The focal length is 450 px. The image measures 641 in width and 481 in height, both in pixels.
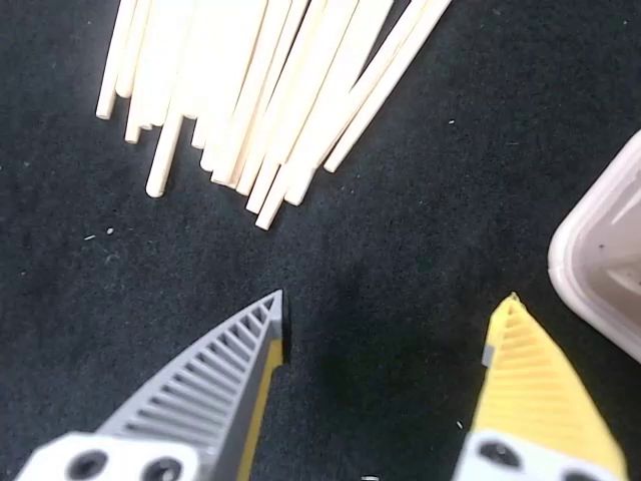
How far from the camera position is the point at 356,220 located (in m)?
0.18

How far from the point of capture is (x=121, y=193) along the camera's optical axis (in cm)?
19.5

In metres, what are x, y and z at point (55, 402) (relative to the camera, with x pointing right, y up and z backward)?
(-0.113, -0.070, -0.194)

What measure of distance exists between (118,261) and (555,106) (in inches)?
7.30

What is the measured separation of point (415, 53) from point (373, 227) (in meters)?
0.07

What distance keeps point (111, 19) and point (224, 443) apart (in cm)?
21.2

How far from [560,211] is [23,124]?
234 millimetres

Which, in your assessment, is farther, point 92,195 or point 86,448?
point 92,195

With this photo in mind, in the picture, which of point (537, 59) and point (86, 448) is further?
point (537, 59)

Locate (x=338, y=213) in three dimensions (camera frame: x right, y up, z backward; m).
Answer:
(0.007, 0.010, -0.179)

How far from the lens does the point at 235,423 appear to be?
0.309 ft

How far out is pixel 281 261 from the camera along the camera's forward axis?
0.18 meters

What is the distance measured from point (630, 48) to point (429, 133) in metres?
0.08

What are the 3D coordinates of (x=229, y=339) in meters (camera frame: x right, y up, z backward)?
(-0.024, -0.026, -0.119)

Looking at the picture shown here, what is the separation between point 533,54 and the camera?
175mm

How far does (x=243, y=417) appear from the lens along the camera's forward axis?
3.94 inches

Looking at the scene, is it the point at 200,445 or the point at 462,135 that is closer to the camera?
the point at 200,445

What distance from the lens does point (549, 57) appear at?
0.568ft

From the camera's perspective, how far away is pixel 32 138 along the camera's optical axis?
208 millimetres

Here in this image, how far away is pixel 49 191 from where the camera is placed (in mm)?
204

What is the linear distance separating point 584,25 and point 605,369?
0.412 ft
